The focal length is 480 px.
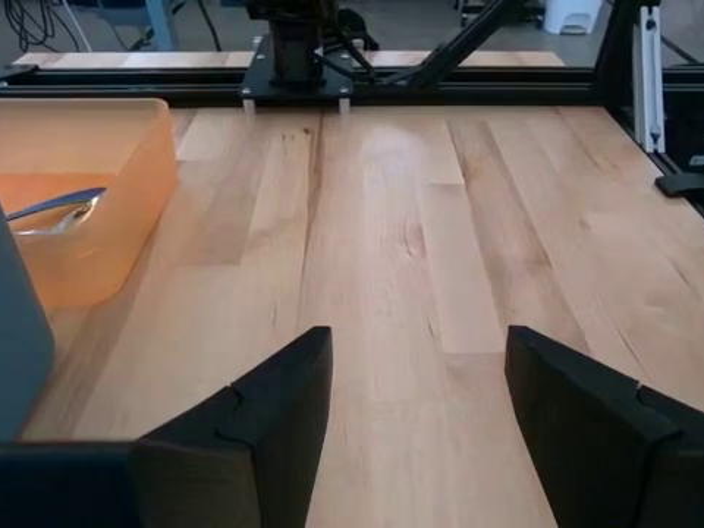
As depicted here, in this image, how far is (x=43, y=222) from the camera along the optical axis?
0.394m

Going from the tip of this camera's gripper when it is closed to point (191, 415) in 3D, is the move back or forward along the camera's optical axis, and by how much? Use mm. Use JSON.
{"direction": "back", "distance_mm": 42}

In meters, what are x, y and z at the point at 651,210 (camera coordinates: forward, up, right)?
(0.385, 0.045, 0.253)

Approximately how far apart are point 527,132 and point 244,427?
1.629 feet

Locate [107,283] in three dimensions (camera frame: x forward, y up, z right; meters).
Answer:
(0.322, -0.013, -0.161)

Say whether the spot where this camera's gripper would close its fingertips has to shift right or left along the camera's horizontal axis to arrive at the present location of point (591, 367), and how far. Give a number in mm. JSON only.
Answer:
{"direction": "right", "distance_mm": 26}

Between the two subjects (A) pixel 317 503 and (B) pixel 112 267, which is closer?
(A) pixel 317 503

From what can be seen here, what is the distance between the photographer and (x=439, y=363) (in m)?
0.280

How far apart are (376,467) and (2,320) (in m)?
0.194

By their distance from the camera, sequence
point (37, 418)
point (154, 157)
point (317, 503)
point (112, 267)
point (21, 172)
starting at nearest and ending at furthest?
point (317, 503) < point (37, 418) < point (112, 267) < point (154, 157) < point (21, 172)

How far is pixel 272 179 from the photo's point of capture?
432 mm

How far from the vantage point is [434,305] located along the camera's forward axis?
12.36 inches

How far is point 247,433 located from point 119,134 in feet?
1.424

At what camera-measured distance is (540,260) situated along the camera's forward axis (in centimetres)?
34.4

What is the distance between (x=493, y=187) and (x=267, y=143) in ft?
0.739

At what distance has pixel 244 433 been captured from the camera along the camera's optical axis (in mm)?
61

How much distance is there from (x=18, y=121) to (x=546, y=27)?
11.259ft

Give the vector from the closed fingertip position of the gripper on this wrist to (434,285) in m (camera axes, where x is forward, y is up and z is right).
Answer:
(0.220, 0.005, 0.042)

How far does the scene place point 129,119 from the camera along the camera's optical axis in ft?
1.370

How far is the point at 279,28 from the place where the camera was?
0.501 meters

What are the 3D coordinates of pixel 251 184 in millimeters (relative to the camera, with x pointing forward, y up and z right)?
(427, 71, -88)

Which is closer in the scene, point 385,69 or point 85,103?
point 85,103

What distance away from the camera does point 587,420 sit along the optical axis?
0.230 feet

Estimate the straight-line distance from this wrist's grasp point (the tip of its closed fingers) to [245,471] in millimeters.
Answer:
59

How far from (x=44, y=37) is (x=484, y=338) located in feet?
6.910

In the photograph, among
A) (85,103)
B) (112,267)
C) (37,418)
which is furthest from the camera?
(85,103)

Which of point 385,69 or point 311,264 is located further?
point 385,69
